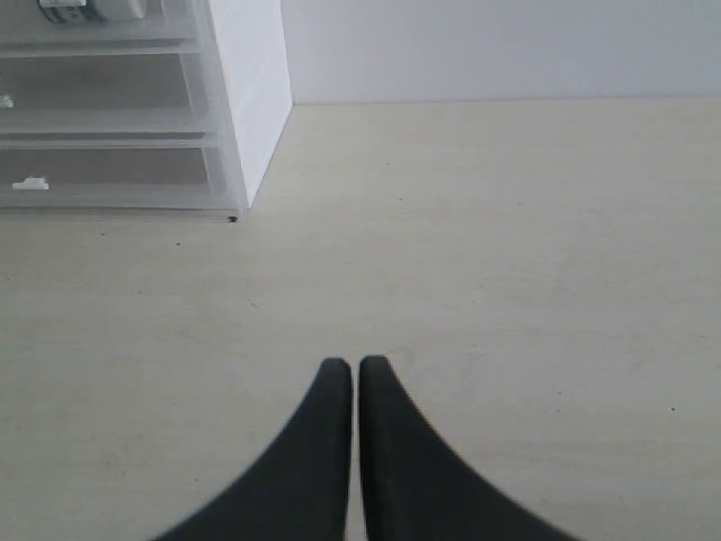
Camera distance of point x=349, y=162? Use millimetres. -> Point x=349, y=162 sits about 560mm away.
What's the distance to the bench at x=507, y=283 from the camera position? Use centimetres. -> About 40.1cm from the camera.
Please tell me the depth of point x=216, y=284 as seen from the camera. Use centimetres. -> 41.5cm from the camera.
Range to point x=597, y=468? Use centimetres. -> The depth is 28.4cm.
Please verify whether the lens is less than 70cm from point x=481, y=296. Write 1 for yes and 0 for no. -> 1
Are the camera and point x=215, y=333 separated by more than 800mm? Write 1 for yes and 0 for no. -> 0
